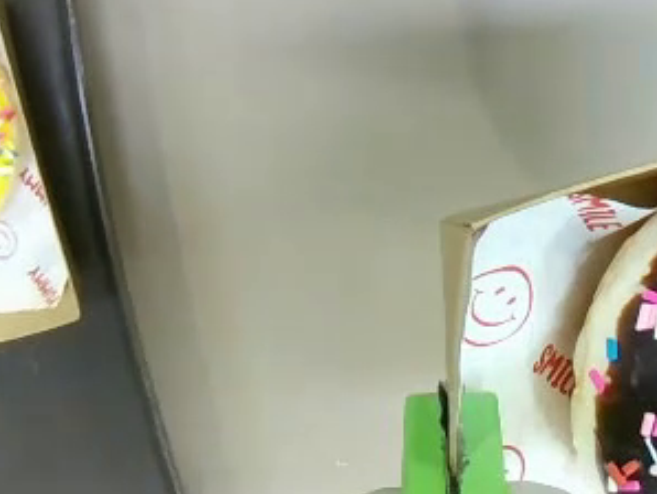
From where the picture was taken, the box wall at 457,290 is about 0.138 m away.
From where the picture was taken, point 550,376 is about 0.160 m away.
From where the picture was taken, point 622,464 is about 0.146 m away.
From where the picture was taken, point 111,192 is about 0.340 m away.
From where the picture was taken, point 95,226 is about 0.341 m away.
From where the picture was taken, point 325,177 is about 0.332 m away.
